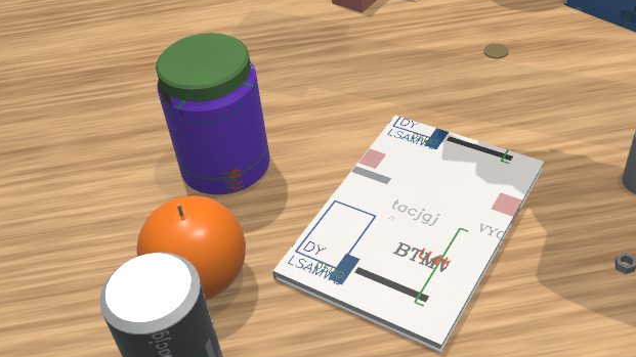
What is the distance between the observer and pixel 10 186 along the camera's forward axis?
661 mm

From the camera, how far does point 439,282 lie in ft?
1.773

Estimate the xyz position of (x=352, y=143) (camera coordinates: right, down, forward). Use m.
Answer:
(0.030, -0.030, 0.666)

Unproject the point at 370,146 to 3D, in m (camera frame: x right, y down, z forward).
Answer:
(0.044, -0.027, 0.649)

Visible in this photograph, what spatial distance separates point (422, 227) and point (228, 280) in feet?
0.497

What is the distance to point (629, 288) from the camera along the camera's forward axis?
1.761ft

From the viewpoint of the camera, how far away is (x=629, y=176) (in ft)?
1.950

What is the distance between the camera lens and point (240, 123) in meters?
0.584

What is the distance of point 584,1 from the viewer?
0.772m

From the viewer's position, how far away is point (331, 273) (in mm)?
554

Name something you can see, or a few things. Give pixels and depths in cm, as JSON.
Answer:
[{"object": "jar", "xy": [213, 113], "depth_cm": 56.6}]

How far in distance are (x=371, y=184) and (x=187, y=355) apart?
0.252m

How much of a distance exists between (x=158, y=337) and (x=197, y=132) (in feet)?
0.736

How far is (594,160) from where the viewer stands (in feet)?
2.065
